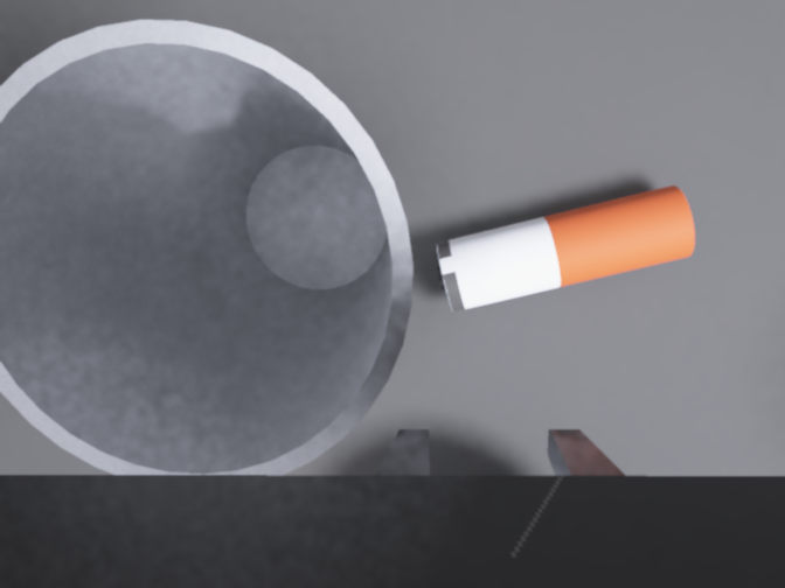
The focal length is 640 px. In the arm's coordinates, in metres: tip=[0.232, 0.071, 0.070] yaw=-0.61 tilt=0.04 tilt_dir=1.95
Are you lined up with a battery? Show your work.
Battery: at (567, 247)
Where the gripper would land: (470, 309)
Error right in the picture ≈ 0.025 m
Error up in the picture ≈ 0.022 m
Picture right, in the arm's axes = (cos(yaw), sin(yaw)) = (cos(-0.61), sin(-0.61)) = (0.820, -0.573)
Picture up, in the arm's axes = (-sin(yaw), cos(yaw)) = (0.573, 0.820)
Move = error right * picture right + error up * picture up = 0.025 * (0.820, -0.573) + 0.022 * (0.573, 0.820) = (0.033, 0.004) m
Target = tip + move = (0.232, 0.071) + (0.033, 0.004) = (0.265, 0.075) m
Length of the move = sqrt(0.033^2 + 0.004^2) = 0.033 m
Lined up (within 0.02 m)? 0.033 >= 0.02, so no
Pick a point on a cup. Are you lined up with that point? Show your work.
Cup: at (193, 253)
Where the gripper would land: (470, 309)
Error right in the picture ≈ -0.073 m
Error up in the picture ≈ 0.024 m
Picture right, in the arm's axes = (cos(yaw), sin(yaw)) = (cos(-0.61), sin(-0.61)) = (0.820, -0.573)
Picture up, in the arm's axes = (-sin(yaw), cos(yaw)) = (0.573, 0.820)
Move = error right * picture right + error up * picture up = -0.073 * (0.820, -0.573) + 0.024 * (0.573, 0.820) = (-0.046, 0.062) m
Target = tip + move = (0.232, 0.071) + (-0.046, 0.062) = (0.186, 0.133) m
Length of the move = sqrt((-0.046)^2 + 0.062^2) = 0.077 m
Lined up (within 0.02 m)? 0.077 >= 0.02, so no
